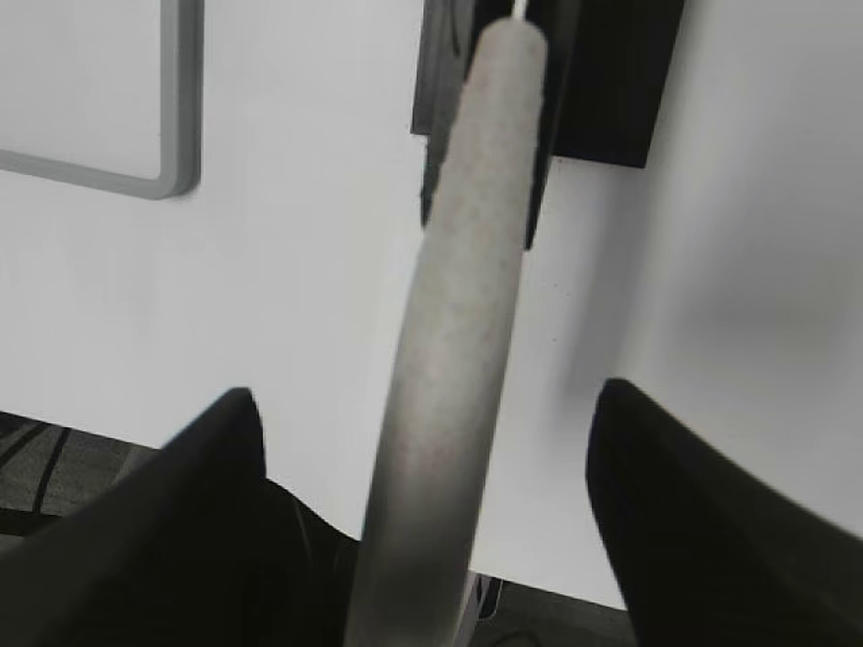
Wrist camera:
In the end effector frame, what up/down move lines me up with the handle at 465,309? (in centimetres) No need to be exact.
3 cm up

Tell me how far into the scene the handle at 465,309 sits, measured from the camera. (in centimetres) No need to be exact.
9 cm

